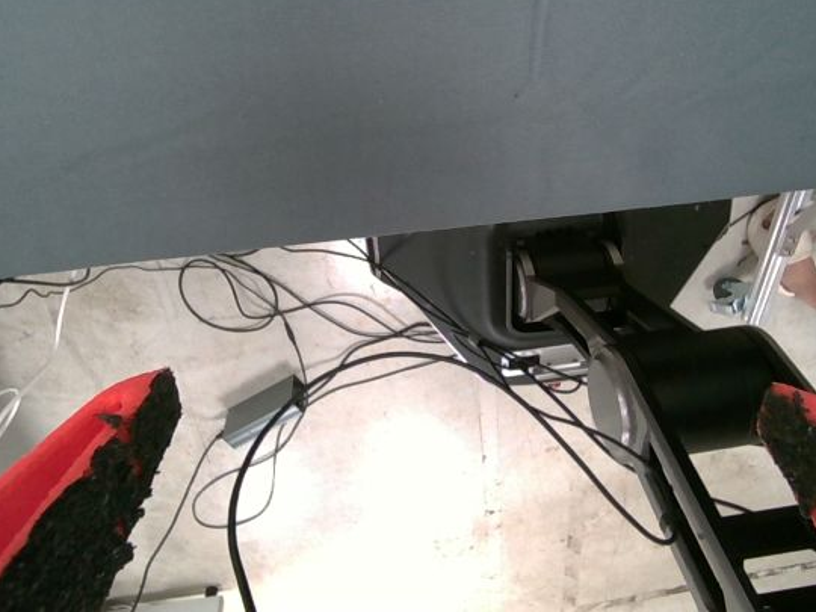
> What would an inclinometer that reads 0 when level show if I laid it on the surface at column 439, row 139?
0°.
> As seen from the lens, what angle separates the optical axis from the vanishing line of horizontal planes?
56°.
